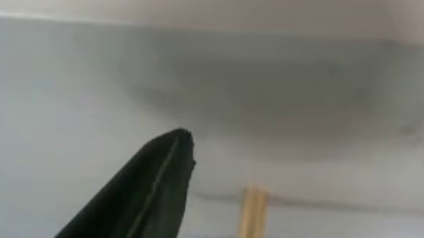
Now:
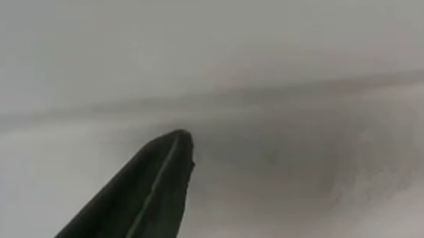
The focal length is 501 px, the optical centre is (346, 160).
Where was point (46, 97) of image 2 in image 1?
out of view
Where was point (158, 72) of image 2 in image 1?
out of view
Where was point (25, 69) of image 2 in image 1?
out of view
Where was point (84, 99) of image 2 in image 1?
out of view
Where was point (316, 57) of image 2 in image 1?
out of view
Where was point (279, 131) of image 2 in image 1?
out of view
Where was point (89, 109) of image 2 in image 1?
out of view
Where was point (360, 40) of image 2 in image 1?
out of view
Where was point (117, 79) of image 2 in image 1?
out of view
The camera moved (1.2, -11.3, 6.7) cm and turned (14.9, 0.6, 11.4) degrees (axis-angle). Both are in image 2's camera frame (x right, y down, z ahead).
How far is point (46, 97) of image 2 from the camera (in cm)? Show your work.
Match in image 1: out of view, so can't triangulate
Depth by eye ≈ 12.4 cm
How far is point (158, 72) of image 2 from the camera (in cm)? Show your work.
Match in image 1: out of view, so can't triangulate
Depth by eye ≈ 12.3 cm
